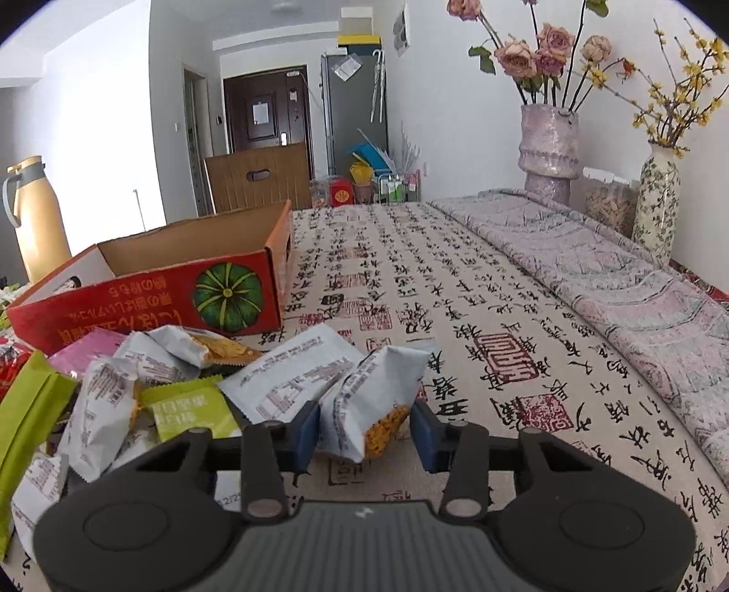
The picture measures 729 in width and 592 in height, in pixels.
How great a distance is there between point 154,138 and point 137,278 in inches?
112.21

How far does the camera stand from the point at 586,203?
19.13 inches

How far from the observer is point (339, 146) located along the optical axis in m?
2.718

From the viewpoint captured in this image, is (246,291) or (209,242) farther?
(209,242)

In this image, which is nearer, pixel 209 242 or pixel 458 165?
pixel 209 242

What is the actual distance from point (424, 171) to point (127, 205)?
2.426 meters

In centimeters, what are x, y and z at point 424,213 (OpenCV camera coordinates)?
(11.3, -22.3, 62.3)

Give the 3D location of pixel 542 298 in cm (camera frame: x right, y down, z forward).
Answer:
(17.2, -3.0, 29.7)

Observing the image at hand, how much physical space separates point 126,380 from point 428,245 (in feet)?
1.265

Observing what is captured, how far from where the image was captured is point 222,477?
0.409ft

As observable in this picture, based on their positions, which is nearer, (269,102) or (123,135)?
(123,135)

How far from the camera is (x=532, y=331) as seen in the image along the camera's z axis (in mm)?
249

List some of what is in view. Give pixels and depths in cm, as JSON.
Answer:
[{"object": "folded grey blanket", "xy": [615, 283], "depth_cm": 31.6}, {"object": "small white snack packet", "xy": [369, 401], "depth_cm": 12.5}, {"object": "open red cardboard box", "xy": [137, 305], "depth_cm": 23.4}, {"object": "lime green packet", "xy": [192, 410], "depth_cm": 16.0}]

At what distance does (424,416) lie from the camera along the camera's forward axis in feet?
0.365

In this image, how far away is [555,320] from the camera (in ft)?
0.855

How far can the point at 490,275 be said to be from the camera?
0.347m

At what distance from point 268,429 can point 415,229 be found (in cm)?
47.5

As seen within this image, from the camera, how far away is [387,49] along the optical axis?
213.5 cm
